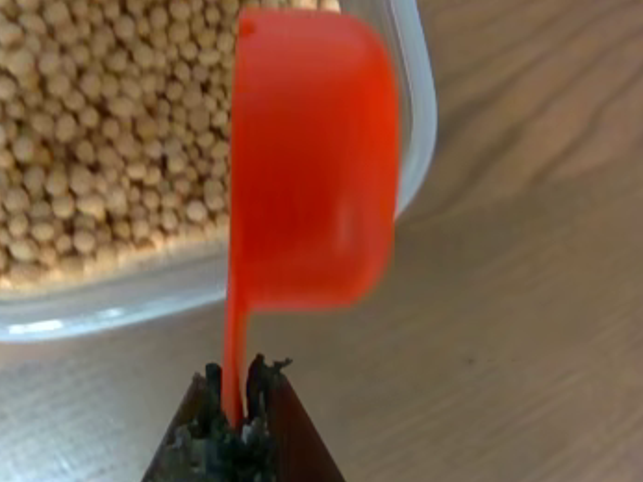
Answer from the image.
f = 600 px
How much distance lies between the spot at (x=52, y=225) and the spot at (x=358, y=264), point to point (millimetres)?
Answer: Best guess: 92 millimetres.
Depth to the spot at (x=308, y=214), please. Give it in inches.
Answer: 4.1 inches or so.
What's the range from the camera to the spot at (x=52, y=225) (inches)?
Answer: About 6.1 inches.
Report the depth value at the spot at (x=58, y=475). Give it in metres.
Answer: Estimated at 0.206 metres.
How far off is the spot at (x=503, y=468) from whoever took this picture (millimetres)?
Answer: Approximately 286 millimetres.
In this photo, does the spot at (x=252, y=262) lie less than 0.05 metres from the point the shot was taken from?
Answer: No
